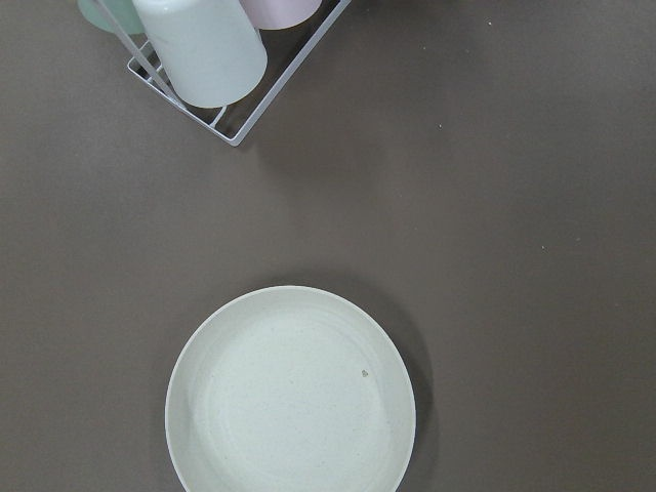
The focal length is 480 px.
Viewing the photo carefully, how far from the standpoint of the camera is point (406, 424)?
37.1 centimetres

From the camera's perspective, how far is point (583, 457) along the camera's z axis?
375 millimetres

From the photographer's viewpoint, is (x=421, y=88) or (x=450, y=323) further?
(x=421, y=88)

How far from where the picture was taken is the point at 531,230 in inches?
16.09

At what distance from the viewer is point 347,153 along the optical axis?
0.43 m

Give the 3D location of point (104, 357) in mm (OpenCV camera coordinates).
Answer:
(-199, 96, 422)

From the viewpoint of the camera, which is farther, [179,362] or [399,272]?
[399,272]

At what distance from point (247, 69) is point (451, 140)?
0.19m

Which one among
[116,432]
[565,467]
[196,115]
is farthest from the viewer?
[196,115]

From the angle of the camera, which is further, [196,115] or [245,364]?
[196,115]

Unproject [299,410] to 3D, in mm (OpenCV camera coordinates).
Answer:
(-24, 134, 397)

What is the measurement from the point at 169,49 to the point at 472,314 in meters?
0.30

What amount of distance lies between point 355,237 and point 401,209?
4.8 cm

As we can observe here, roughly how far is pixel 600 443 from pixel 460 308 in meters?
0.15

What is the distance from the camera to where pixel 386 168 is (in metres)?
0.43

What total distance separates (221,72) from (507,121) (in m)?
0.25

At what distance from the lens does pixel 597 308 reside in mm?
393

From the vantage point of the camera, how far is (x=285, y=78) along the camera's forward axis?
1.470 ft

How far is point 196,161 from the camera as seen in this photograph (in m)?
0.45

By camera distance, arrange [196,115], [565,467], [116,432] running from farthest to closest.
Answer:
[196,115] > [116,432] > [565,467]

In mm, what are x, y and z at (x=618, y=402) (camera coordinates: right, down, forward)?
(232, 123, 379)

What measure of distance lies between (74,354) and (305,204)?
0.25 meters

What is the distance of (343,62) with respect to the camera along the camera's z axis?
450mm
